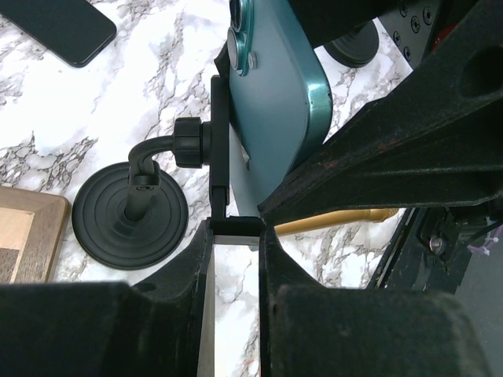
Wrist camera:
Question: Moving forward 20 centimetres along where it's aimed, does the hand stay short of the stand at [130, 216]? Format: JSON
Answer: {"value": false}

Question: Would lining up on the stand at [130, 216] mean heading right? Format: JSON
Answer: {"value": false}

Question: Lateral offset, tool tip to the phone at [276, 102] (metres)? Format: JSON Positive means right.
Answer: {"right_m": 0.013}

